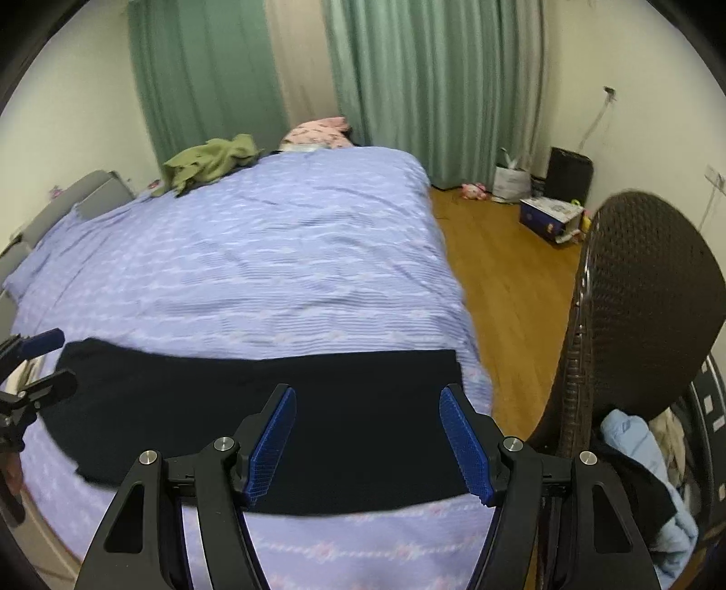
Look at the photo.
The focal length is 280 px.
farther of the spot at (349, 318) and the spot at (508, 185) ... The spot at (508, 185).
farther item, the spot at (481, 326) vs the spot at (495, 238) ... The spot at (495, 238).
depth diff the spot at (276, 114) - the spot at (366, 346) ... 123 centimetres.
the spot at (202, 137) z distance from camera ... 169 centimetres.
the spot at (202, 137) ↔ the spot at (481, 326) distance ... 246 centimetres.
